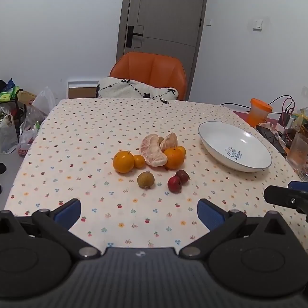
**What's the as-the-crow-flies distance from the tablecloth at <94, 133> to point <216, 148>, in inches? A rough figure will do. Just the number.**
12

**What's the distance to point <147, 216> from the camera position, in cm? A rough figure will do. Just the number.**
24

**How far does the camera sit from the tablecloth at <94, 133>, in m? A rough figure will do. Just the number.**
0.39

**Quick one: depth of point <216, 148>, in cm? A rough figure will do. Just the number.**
41

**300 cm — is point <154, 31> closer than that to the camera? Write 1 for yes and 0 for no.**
1

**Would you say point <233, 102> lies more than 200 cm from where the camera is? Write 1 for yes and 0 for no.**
0

